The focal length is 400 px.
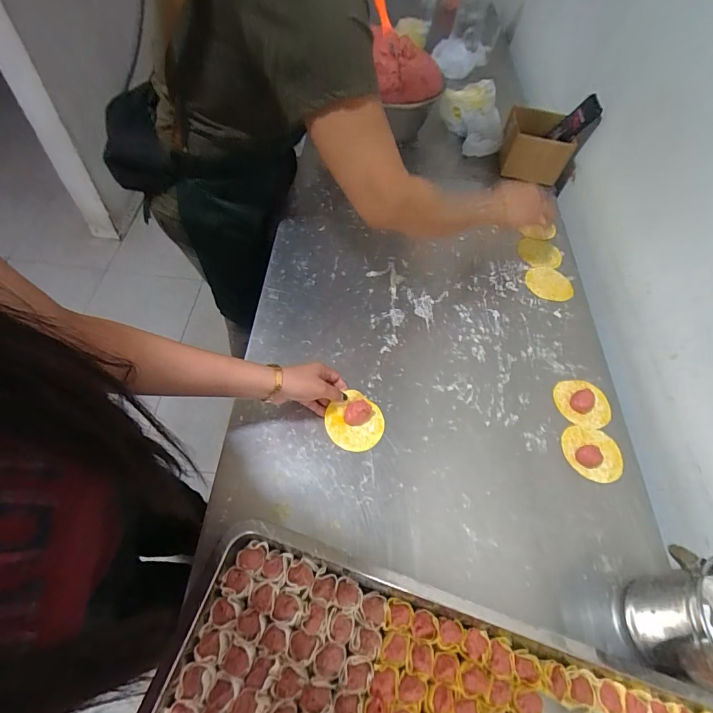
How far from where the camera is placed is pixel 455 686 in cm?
41.3

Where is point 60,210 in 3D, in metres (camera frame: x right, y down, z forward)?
(-1.243, -0.613, 1.698)

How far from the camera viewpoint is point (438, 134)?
1.038 m

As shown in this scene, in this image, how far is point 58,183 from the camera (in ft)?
5.335

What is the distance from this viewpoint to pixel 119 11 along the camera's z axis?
0.820 metres

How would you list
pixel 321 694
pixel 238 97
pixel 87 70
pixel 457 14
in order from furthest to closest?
pixel 87 70 → pixel 457 14 → pixel 238 97 → pixel 321 694

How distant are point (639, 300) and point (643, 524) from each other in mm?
361

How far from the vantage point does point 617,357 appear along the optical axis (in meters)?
0.669

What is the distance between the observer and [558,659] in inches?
17.11

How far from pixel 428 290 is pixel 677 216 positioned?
0.418 meters

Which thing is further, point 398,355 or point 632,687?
point 398,355

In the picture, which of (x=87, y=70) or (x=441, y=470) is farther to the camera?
(x=87, y=70)

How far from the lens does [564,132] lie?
81.9 cm

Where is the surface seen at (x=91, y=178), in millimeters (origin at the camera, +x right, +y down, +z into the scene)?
(-1065, -712, 1621)

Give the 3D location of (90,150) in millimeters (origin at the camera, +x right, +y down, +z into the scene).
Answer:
(-1004, -778, 1524)

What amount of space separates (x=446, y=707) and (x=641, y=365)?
540 millimetres

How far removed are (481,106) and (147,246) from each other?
152.2cm

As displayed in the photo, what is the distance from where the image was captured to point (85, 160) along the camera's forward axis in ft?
5.105

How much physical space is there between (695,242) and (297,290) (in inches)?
24.98

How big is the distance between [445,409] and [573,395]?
207 mm

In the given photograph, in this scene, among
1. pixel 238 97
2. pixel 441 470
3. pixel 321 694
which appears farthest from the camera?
pixel 238 97

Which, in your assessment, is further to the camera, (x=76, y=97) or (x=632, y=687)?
(x=76, y=97)

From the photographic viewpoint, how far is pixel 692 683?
0.420m
